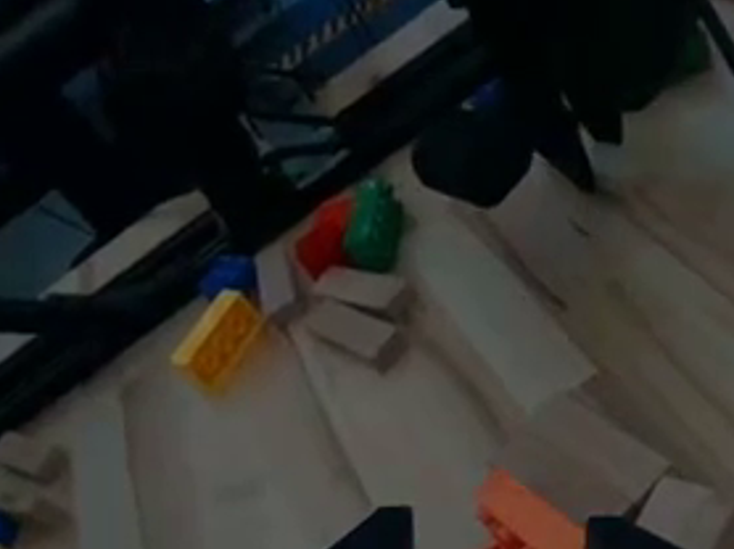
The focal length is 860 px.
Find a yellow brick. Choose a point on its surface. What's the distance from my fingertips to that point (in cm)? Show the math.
Where the fingertips would meet: at (511, 542), depth ≈ 10.9 cm
Yellow brick: at (223, 336), depth ≈ 58.0 cm
Ahead = object depth - fingertip depth = 58.0 - 10.9 = 47.1 cm
Right of the fingertips ≈ -15.0 cm
Down from the fingertips ≈ -5.9 cm
Straight-line distance = √(ahead² + right² + down²) = √(47.1² + (-15.0)² + (-5.9)²) = 49.8 cm
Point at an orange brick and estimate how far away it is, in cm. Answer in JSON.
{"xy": [534, 531], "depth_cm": 35.7}
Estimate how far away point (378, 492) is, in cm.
45.6
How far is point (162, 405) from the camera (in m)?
0.606
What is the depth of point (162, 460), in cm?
56.4
